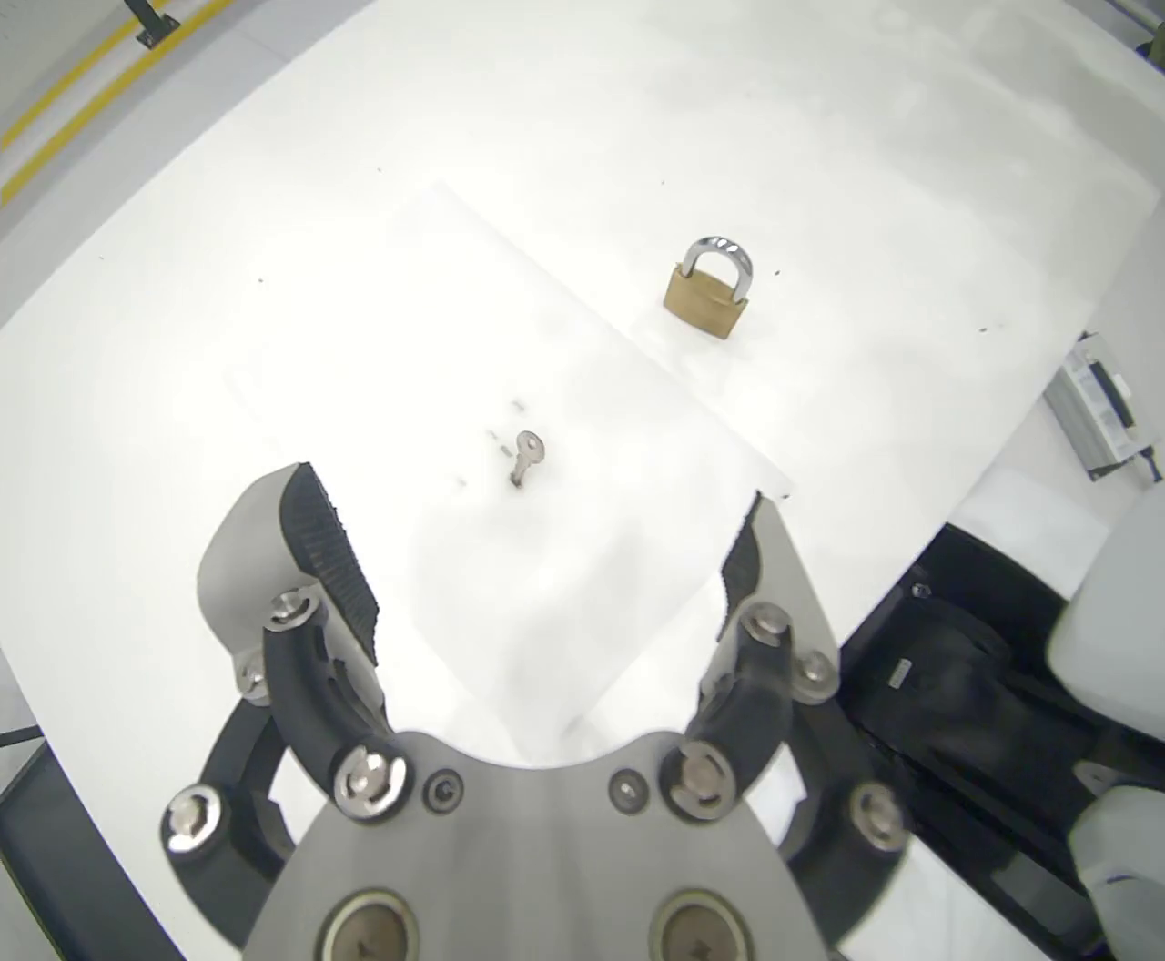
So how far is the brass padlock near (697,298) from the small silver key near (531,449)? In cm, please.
12.6 cm
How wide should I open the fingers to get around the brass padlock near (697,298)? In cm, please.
4.2 cm
